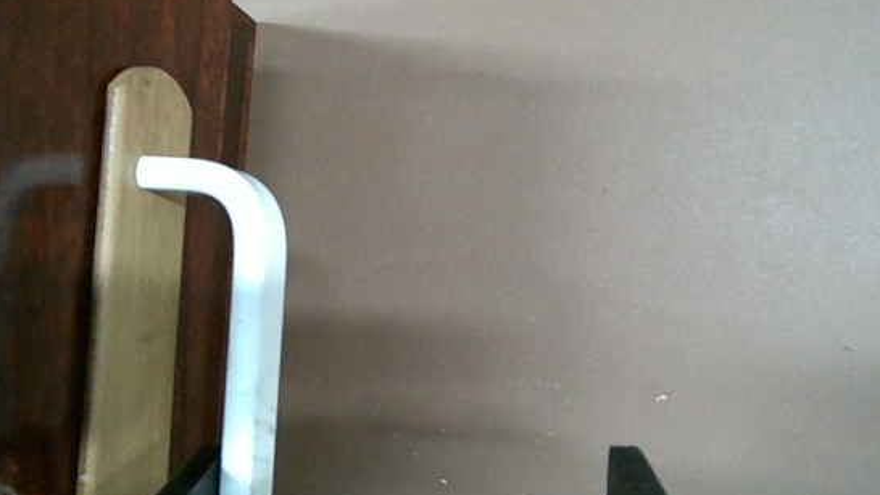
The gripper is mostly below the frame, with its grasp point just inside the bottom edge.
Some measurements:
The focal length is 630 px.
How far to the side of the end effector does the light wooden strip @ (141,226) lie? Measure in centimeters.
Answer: Left: 6.8 centimeters.
